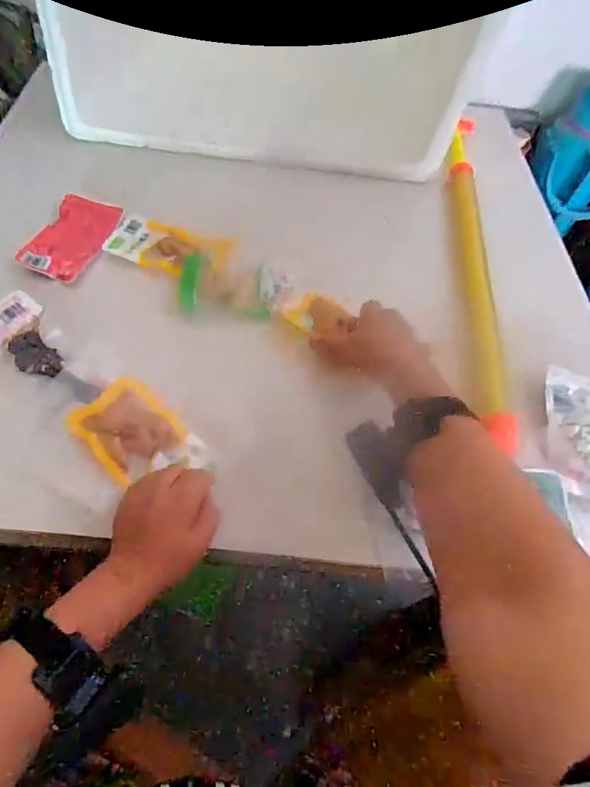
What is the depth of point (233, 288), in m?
0.556
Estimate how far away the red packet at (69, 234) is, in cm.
59.1
